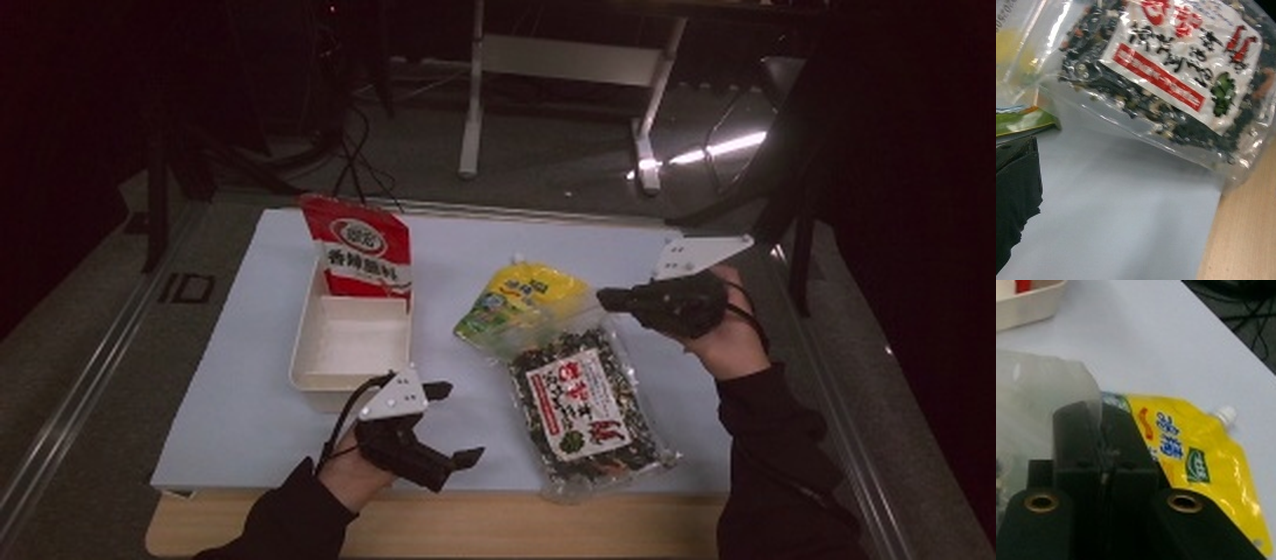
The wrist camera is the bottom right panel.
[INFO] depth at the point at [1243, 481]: 36.7 centimetres.
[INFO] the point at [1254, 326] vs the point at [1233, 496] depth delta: 128.2 centimetres.
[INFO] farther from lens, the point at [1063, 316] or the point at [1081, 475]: The point at [1063, 316].
